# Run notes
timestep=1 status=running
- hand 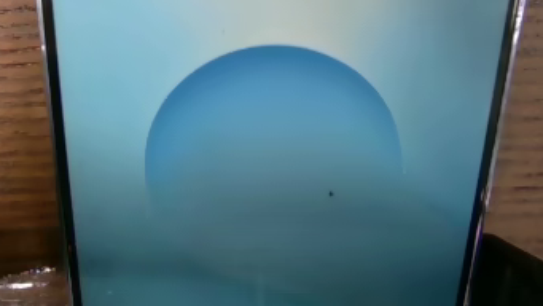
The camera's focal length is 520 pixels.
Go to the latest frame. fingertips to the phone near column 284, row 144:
right by 1.1 centimetres, then up by 2.6 centimetres, then back by 0.0 centimetres
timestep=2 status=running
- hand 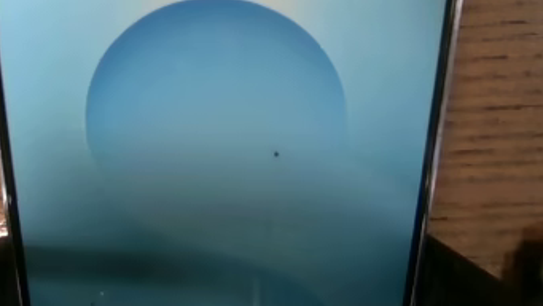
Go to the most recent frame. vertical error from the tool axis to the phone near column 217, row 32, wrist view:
up by 4.5 centimetres
